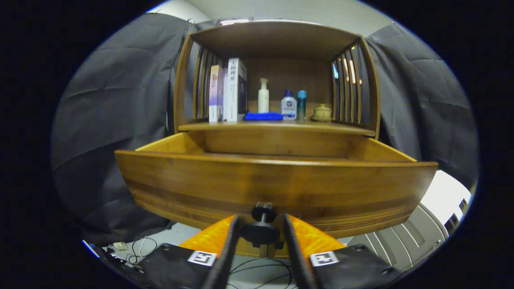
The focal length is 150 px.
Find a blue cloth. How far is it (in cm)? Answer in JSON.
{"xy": [263, 116], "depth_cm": 50.1}
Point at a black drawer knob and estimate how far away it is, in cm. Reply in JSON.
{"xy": [261, 229], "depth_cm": 11.9}
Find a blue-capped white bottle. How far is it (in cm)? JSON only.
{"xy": [289, 107], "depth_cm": 52.8}
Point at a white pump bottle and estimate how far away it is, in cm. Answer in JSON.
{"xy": [263, 96], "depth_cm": 52.7}
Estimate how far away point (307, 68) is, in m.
0.552
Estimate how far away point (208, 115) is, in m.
0.504
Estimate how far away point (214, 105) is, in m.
0.444
